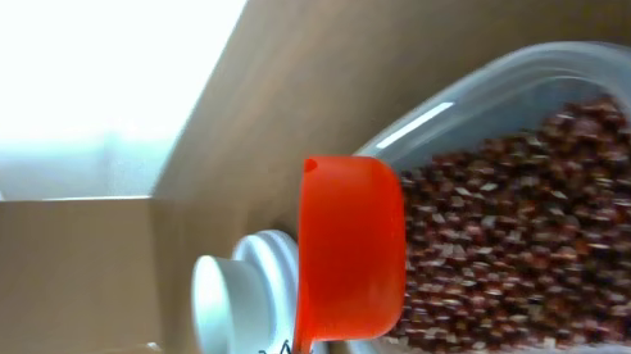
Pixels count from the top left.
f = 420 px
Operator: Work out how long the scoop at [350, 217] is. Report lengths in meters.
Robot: 0.06
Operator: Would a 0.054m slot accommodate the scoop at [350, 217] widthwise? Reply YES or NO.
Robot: YES
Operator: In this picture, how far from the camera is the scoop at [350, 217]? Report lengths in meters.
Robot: 0.12
